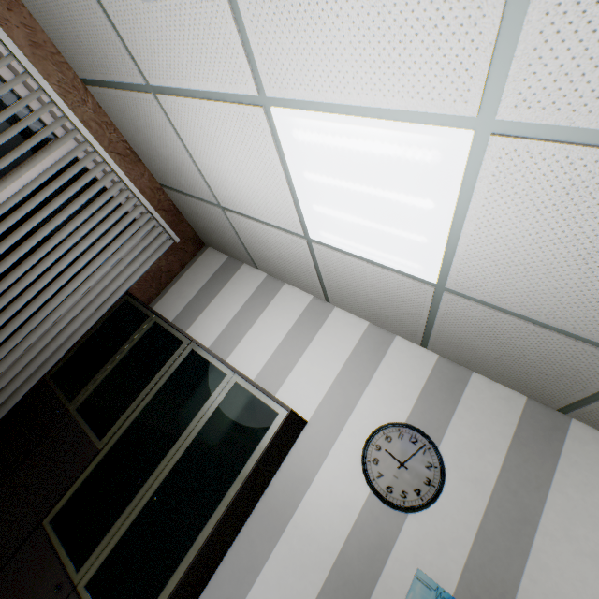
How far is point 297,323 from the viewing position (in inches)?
122

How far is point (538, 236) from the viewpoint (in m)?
1.20

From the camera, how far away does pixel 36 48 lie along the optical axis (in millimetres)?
2154

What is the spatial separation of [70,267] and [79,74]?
62.5 inches

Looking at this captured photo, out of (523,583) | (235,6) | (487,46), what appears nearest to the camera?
(487,46)

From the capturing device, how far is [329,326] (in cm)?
299

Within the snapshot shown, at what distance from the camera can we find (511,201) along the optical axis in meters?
1.15

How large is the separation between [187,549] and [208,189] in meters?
2.62

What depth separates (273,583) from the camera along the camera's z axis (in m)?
2.08

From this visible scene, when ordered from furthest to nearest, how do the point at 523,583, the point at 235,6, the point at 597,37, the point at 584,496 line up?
the point at 584,496 > the point at 523,583 > the point at 235,6 > the point at 597,37

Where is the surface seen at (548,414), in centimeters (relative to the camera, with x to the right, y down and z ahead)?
(183, 84, 220)

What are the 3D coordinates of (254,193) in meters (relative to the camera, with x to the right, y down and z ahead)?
(-0.34, -0.79, 2.22)

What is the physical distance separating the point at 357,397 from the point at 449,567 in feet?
3.90

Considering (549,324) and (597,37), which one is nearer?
(597,37)

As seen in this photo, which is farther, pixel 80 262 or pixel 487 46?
pixel 80 262

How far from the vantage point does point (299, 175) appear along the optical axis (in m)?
1.76

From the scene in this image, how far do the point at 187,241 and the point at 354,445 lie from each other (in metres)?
3.02

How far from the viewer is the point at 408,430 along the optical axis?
2.31 meters

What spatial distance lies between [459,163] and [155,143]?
2.40 metres

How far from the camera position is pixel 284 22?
1.12 m

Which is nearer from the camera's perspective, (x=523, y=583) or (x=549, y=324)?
(x=549, y=324)

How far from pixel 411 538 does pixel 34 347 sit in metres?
3.54

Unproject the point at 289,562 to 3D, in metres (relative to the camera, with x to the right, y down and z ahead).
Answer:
(-0.07, 1.86, 2.12)
